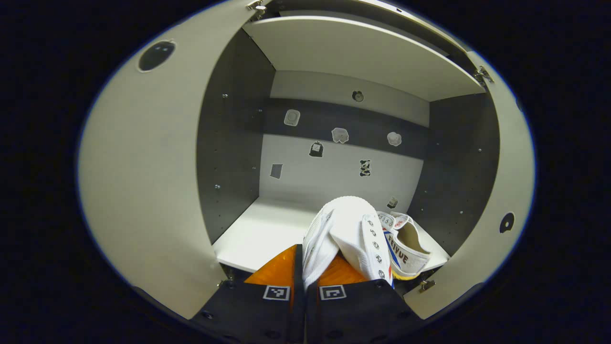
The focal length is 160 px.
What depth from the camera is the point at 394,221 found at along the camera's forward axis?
0.762 feet

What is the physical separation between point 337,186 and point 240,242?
1.007 feet

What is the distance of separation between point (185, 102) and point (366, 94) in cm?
41.5

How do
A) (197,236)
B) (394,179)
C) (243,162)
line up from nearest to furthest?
(197,236) < (243,162) < (394,179)

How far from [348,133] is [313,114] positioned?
0.108 metres

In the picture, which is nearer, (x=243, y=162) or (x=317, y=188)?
(x=243, y=162)

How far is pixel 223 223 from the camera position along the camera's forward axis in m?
0.252

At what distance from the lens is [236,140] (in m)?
0.264

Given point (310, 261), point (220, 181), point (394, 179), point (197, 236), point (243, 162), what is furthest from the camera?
point (394, 179)

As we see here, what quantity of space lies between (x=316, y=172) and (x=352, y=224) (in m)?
0.314

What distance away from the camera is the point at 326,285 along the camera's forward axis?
6.8cm

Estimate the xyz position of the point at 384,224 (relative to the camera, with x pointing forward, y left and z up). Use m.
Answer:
(0.253, -0.153, -0.107)

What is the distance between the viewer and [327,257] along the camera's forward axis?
96mm

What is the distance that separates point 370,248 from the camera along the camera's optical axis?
0.092 m

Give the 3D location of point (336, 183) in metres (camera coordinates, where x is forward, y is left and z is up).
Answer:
(0.431, -0.091, -0.026)

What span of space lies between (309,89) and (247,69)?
0.191 m

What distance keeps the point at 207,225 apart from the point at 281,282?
190 millimetres

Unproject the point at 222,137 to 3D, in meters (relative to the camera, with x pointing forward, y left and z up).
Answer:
(0.214, 0.133, 0.069)

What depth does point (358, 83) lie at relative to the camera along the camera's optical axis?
1.103ft

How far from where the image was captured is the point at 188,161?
0.130m

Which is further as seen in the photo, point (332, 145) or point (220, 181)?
point (332, 145)

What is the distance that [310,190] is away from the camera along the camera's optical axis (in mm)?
445

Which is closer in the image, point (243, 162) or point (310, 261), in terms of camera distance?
point (310, 261)
